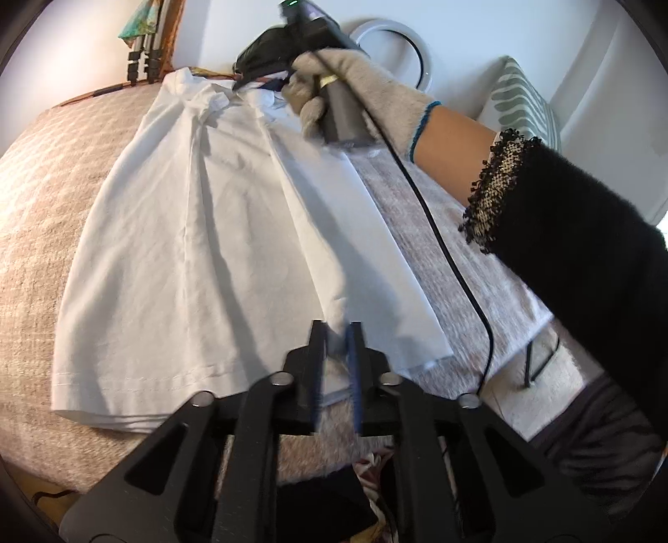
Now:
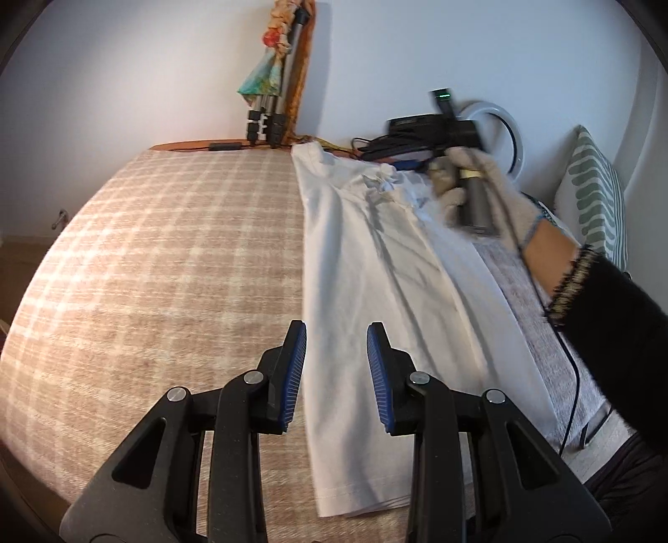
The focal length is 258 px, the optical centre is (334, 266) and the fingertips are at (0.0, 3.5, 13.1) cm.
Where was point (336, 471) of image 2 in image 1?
[62, 355]
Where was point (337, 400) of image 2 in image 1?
[90, 279]
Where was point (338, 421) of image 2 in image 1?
[82, 300]
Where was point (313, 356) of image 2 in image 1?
[85, 238]
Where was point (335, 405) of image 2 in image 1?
[86, 285]
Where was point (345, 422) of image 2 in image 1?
[85, 301]
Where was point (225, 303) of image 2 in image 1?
[49, 211]
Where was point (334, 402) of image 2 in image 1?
[87, 282]
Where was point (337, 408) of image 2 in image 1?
[87, 288]
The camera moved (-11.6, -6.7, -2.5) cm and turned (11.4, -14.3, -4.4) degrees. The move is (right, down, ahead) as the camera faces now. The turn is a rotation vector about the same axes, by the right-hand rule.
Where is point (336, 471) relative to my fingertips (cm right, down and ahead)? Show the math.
Match in image 1: (62, 355)
Lens distortion: too large to triangulate
Depth by eye ≈ 12.0 cm
Right of the camera ≈ 0.1 cm
Down from the camera ≈ 12.5 cm
Offset = (right, down, depth) - fingertips = (0.1, 12.5, 12.0) - (0.0, 3.5, 13.1) = (0.1, 9.0, -1.1) cm
Between the fingers? no
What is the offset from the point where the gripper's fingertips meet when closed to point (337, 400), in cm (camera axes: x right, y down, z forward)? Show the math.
Match in image 1: (90, 279)
Lens distortion: too large to triangulate
Depth by eye ≈ 15.4 cm
Right of the camera ≈ 0.2 cm
Down from the camera ≈ 8.8 cm
Offset = (right, down, depth) - fingertips = (0.2, 8.8, 15.4) - (0.0, 3.5, 13.1) = (0.2, 5.3, 2.3) cm
Between the fingers? no
